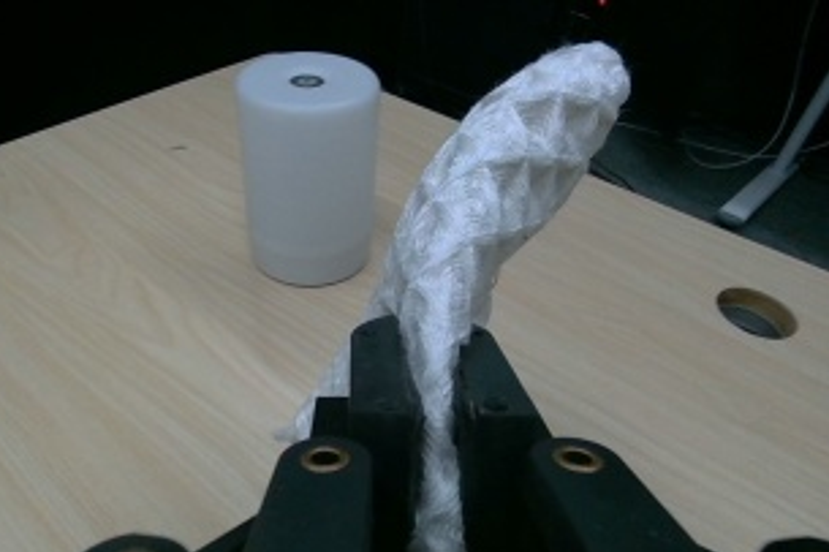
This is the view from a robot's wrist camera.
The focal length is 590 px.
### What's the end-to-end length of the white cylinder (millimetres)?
The estimated length of the white cylinder is 138 millimeters.

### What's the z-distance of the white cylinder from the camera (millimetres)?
Measured from the camera, the white cylinder is 320 millimeters away.

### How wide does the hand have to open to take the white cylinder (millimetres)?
Measured across, the white cylinder comes to 75 millimeters.

